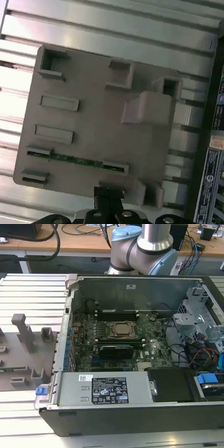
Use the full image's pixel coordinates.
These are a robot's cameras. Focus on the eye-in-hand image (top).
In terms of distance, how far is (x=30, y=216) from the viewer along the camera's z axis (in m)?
0.34

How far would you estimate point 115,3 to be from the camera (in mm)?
362

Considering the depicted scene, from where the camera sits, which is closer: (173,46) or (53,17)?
(53,17)

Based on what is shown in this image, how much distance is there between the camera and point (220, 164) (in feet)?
1.14

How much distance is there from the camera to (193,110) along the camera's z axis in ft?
1.22

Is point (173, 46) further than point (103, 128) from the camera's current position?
Yes

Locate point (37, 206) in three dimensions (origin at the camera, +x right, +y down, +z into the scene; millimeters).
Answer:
(-110, 141, 345)

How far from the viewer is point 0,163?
1.114 ft

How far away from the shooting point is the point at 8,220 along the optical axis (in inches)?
13.36

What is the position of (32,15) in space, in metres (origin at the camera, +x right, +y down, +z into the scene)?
(-0.122, -0.148, 0.351)

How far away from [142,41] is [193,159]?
195 mm

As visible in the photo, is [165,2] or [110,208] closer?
[110,208]

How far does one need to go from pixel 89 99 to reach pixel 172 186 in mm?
181

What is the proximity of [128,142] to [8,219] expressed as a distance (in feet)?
0.69

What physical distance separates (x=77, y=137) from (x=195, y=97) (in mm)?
189

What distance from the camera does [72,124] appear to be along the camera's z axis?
0.34 metres

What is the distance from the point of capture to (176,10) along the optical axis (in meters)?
0.37
